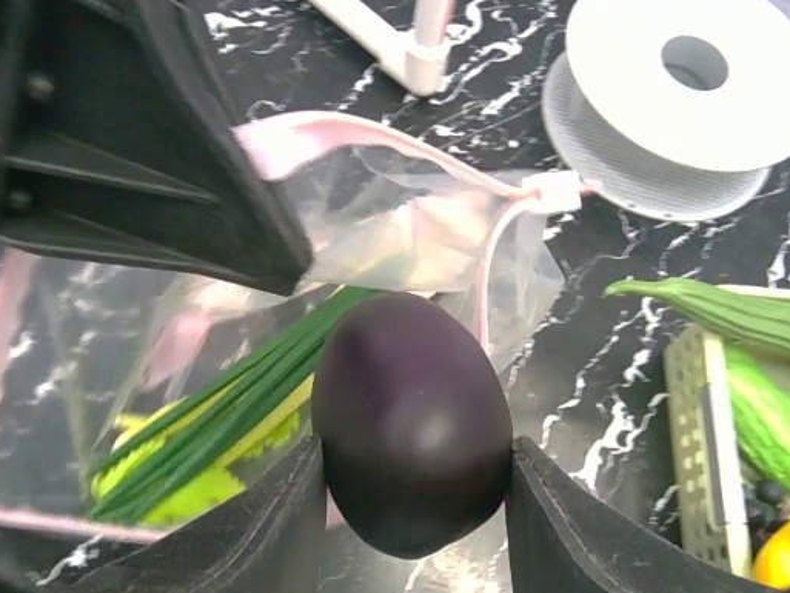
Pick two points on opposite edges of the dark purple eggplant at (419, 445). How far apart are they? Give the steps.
Real span ≈ 5.5 cm
Opposite edges: (351, 309), (464, 535)
Apparent span = sqrt((464 - 351)^2 + (535 - 309)^2) = 253 px
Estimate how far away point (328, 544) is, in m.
0.40
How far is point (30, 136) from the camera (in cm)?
14.9
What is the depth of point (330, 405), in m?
0.14
